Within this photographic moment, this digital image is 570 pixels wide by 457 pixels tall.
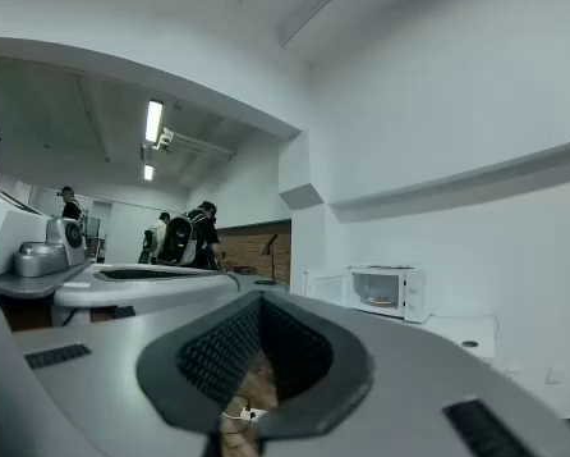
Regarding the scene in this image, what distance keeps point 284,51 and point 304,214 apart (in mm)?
1700

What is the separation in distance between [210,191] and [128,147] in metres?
2.482

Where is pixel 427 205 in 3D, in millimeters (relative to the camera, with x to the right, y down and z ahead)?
(906, -119, 1085)

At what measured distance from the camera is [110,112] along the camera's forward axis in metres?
2.379

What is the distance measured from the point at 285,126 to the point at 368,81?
0.788 meters

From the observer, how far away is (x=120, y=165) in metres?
4.275

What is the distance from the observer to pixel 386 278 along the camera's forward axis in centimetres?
119.4

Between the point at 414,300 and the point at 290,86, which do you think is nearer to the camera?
the point at 414,300

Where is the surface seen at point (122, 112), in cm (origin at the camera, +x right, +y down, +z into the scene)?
(-302.7, -207.3, 245.7)

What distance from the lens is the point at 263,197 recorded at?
92.66 inches

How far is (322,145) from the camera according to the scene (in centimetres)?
157.8

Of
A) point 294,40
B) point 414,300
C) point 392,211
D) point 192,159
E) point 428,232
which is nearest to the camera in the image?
point 414,300

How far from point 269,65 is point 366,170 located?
1264 millimetres

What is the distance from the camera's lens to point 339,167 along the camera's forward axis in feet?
4.772

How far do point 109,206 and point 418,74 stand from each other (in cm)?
695.8

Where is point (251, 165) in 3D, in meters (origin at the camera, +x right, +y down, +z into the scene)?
(-0.499, -0.924, 2.722)

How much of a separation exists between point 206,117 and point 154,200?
3.381 metres

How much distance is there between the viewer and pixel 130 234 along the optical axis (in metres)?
4.409

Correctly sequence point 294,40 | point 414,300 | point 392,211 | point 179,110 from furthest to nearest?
point 179,110 → point 294,40 → point 392,211 → point 414,300

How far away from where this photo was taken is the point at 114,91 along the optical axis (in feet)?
6.442

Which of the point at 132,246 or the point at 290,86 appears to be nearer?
the point at 290,86

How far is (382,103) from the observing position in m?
1.150

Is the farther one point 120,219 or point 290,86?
point 120,219
